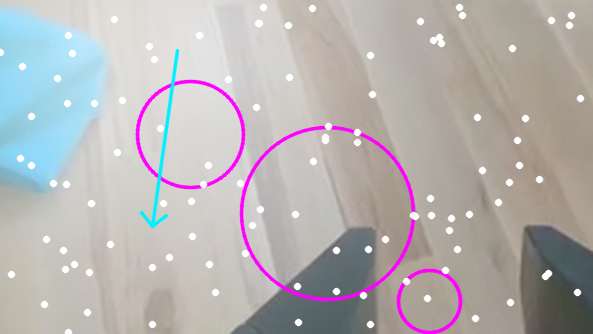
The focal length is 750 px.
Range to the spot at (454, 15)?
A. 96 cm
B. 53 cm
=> B
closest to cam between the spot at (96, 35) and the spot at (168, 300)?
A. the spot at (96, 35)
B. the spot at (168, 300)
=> B
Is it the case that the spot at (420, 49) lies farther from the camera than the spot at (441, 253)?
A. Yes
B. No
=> A
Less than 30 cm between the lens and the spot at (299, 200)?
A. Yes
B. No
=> B
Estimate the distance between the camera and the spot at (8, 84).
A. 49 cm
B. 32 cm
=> A
